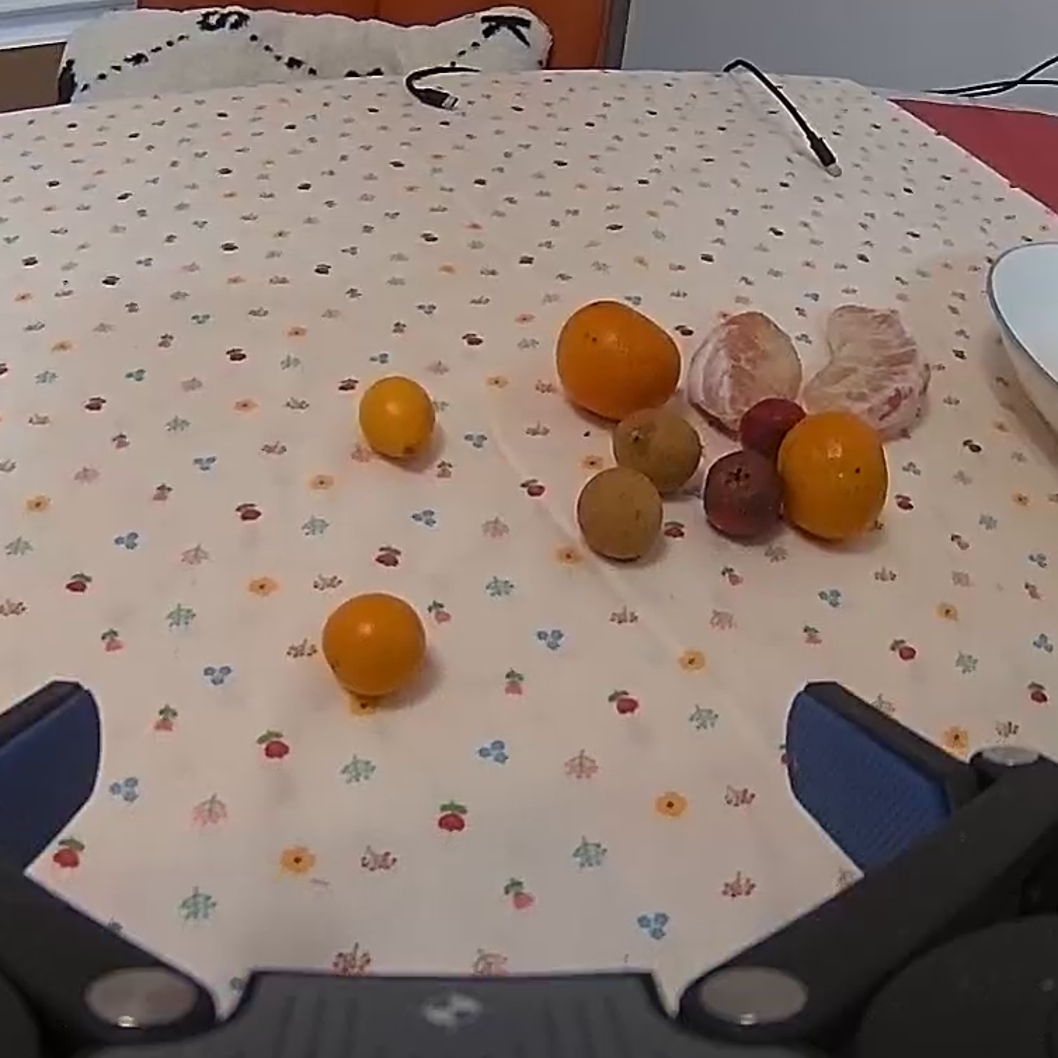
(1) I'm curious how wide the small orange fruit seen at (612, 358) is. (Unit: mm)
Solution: I'd put it at 43 mm.
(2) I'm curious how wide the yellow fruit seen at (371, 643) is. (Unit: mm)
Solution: I'd put it at 26 mm.
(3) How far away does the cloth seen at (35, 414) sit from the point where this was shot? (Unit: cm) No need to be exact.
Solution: About 34 cm from the camera.
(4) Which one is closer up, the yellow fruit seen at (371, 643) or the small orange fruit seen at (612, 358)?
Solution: The nearer one is the yellow fruit.
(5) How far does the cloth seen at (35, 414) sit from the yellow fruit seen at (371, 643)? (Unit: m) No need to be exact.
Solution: I'd say 0.16 m.
